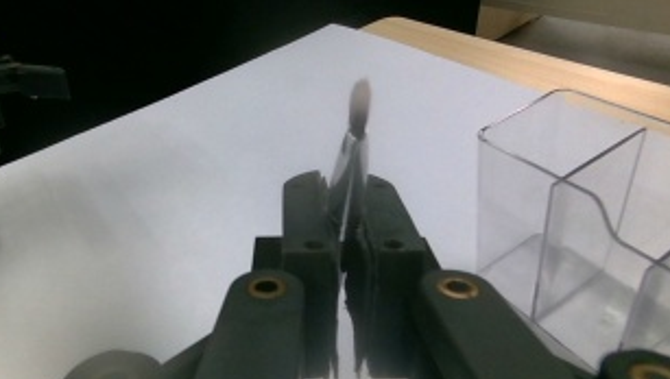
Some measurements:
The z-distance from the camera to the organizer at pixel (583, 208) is 19.2 cm.
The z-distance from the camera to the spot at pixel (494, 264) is 26.5 cm.
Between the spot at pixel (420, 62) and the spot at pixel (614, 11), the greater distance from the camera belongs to the spot at pixel (614, 11).
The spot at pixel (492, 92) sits 44.4 cm from the camera.
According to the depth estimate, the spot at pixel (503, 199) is 23.2 cm from the camera.
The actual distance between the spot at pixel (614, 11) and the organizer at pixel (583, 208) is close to 148.5 cm.
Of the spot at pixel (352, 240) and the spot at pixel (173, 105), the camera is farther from the spot at pixel (173, 105).
